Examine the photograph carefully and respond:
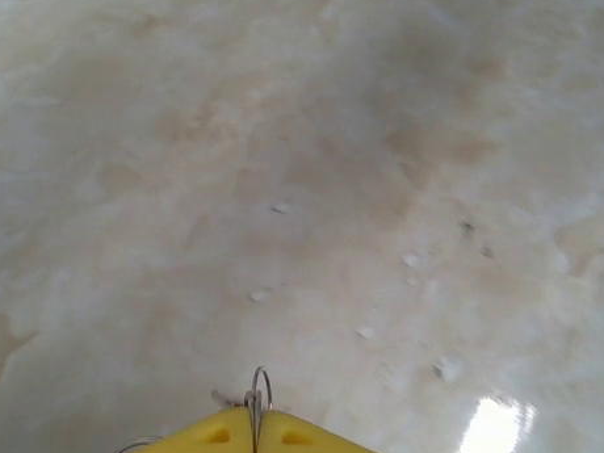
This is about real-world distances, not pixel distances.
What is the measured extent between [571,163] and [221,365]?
0.238 m

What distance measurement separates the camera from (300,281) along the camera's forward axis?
0.851ft

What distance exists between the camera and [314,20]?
0.346 metres

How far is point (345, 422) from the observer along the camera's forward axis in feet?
0.760

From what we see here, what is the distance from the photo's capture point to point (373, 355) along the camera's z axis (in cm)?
24.8

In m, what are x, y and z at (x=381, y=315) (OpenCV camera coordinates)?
(0.039, 0.044, 0.258)

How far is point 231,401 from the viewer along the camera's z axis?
0.745 feet

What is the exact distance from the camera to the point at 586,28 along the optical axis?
0.382m

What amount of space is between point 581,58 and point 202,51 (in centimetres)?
25.1

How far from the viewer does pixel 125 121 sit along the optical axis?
0.939 feet

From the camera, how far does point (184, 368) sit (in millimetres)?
230

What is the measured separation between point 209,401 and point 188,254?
73 mm

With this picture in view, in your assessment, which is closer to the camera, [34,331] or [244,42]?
[34,331]

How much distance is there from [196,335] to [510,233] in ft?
0.584

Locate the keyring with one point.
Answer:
(259, 385)

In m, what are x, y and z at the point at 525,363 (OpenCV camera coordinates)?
(0.109, 0.067, 0.259)

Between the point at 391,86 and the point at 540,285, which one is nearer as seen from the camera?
the point at 540,285

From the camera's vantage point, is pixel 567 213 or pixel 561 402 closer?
pixel 561 402
